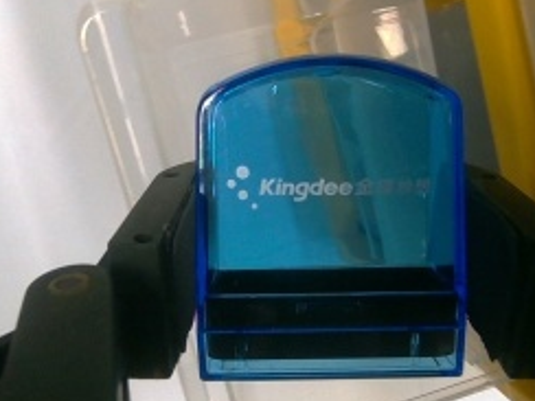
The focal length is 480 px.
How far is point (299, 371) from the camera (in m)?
0.08
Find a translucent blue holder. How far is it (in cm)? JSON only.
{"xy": [329, 193], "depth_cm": 8.7}
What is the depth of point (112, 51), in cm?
28.9
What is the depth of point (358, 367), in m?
0.08
